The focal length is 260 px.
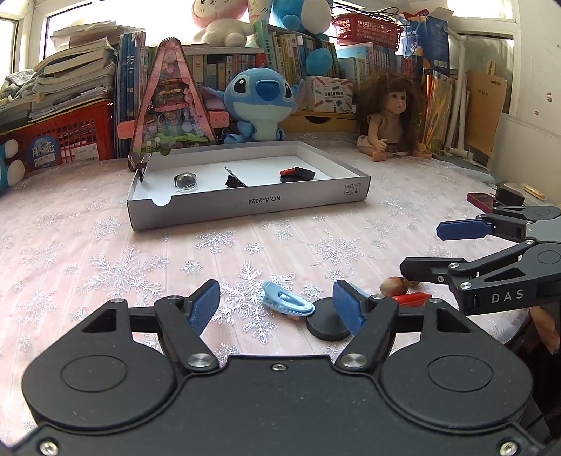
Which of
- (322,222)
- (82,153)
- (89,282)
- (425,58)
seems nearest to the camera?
(89,282)

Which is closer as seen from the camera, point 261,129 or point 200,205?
point 200,205

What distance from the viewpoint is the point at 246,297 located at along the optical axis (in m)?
0.186

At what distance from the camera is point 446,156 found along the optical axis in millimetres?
690

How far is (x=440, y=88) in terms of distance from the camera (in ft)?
2.154

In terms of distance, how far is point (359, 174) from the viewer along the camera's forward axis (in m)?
0.360

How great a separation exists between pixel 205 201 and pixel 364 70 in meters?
0.628

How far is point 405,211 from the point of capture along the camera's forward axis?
0.332 meters

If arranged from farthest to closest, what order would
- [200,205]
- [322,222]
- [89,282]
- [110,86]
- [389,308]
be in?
1. [110,86]
2. [322,222]
3. [200,205]
4. [89,282]
5. [389,308]

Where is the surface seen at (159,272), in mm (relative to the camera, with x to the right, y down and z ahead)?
(-99, 43, 200)

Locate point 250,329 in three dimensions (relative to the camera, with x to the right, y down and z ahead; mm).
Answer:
(-18, 70, 160)

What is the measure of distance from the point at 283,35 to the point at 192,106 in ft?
1.141

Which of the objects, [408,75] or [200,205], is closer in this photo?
[200,205]

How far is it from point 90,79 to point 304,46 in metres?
0.541

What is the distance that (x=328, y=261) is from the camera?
0.751 ft

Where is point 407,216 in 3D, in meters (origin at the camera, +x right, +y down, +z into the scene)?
(0.173, -0.007, 0.322)

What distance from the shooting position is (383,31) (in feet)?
1.988

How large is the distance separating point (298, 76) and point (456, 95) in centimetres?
56.7

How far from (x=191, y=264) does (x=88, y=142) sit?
46.6cm

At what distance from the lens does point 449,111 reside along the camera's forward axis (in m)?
0.709

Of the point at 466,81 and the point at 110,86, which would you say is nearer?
the point at 110,86

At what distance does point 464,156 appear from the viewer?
710 millimetres

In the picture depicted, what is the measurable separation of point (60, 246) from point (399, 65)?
3.071 feet
